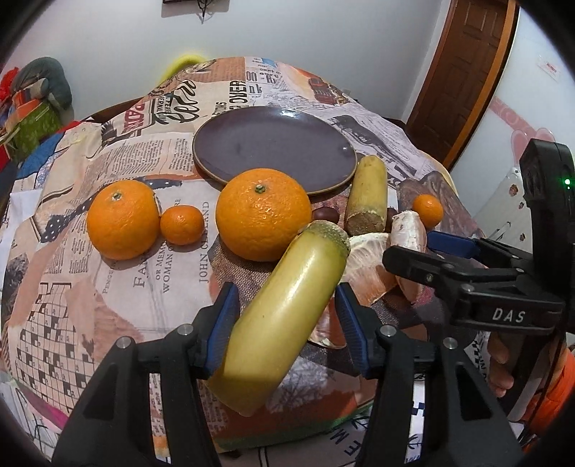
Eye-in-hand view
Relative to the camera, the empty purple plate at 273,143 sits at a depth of 10.0in.
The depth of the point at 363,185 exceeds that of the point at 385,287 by 1.9in.
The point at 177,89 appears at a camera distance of 14.4in.
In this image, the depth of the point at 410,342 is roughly 2.5in.
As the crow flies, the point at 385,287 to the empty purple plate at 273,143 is 8.0in.
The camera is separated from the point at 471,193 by 38.2in.
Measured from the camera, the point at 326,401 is 4.0in away.
